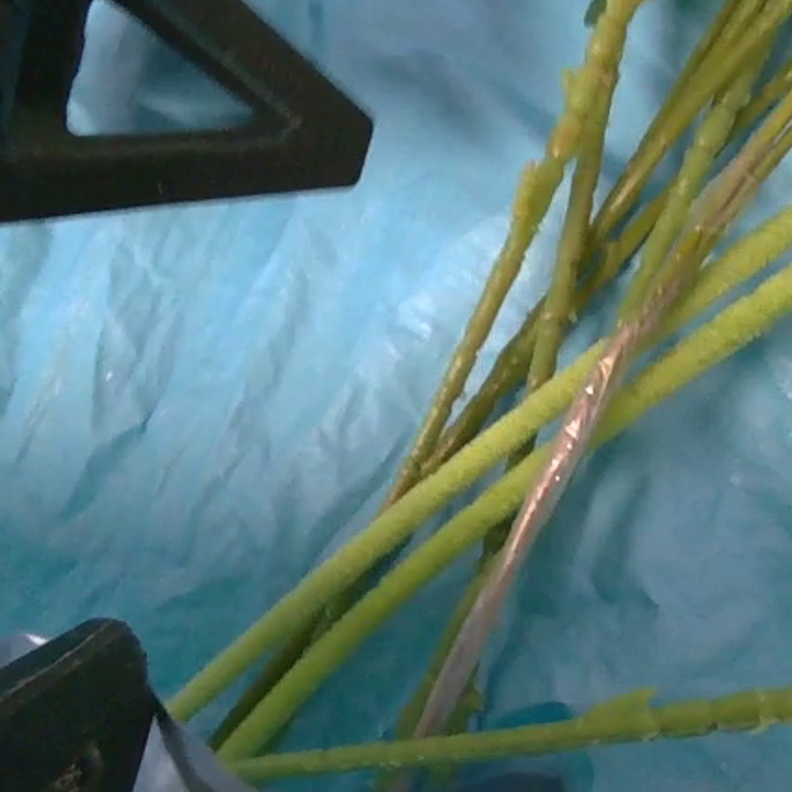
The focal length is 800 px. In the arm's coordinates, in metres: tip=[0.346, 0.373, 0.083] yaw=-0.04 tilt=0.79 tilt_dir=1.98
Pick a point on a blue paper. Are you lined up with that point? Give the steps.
Blue paper: at (67, 421)
Going straight down, the gripper lands at: (665, 626)
Gap right in the image ≈ -0.182 m
Gap up in the image ≈ 0.056 m
Image right, in the arm's axes = (cos(yaw), sin(yaw)) = (cos(-0.04), sin(-0.04)) = (0.999, -0.040)
Image up, in the arm's axes = (-sin(yaw), cos(yaw)) = (0.040, 0.999)
Move = gap right × image right + gap up × image up = -0.182 × (0.999, -0.040) + 0.056 × (0.040, 0.999) = (-0.180, 0.063) m
Target = tip + move = (0.346, 0.373) + (-0.180, 0.063) = (0.166, 0.436) m
Length of the move = √((-0.180)² + 0.063²) = 0.191 m
Lined up (within 0.02 m)? 0.191 ≥ 0.02, so no
